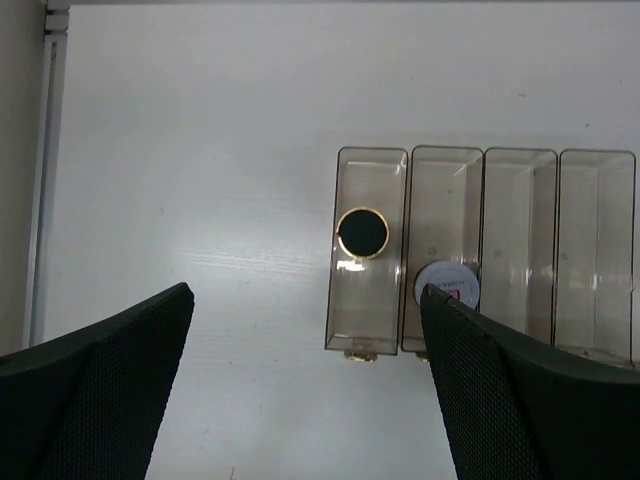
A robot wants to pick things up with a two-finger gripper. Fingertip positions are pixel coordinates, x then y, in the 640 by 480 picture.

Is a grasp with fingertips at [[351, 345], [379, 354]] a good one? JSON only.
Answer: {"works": false, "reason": "finger_hits_object"}

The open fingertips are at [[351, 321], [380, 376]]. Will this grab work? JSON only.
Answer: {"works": true}

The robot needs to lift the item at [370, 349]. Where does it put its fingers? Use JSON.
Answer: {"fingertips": [[378, 334], [379, 366]]}

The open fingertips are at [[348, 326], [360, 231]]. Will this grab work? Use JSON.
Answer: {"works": false, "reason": "finger_hits_object"}

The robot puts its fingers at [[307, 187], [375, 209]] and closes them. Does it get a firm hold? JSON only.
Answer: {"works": false, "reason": "finger_hits_object"}

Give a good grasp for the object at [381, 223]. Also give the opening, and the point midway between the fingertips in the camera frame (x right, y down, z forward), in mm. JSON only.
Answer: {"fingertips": [[327, 225], [396, 245]], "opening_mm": 64, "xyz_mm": [37, -7, 351]}

